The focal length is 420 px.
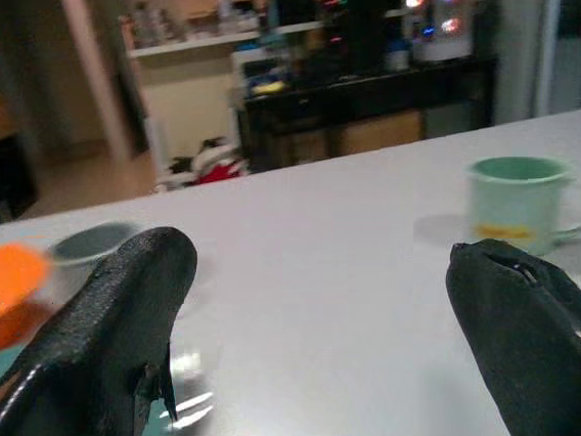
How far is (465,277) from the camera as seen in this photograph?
0.094m

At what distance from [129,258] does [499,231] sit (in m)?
0.362

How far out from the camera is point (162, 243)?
84 mm

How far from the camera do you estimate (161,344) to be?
7.9 cm

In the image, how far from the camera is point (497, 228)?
0.367 meters

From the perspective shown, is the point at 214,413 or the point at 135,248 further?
the point at 214,413

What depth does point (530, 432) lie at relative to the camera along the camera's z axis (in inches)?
2.78

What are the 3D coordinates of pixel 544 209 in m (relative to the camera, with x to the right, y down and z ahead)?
(0.212, -0.007, 0.346)

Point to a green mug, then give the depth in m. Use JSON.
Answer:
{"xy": [515, 200], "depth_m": 0.348}

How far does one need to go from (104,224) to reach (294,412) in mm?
243

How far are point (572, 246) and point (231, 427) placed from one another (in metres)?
0.333

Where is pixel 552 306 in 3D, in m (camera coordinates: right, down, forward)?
(0.042, 0.014, 0.067)

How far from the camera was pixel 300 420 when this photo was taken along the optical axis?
254 mm

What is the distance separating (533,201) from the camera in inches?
13.52

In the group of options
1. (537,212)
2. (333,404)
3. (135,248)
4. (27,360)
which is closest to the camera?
(27,360)

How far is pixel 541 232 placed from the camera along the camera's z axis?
0.356 meters

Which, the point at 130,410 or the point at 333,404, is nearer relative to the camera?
the point at 130,410
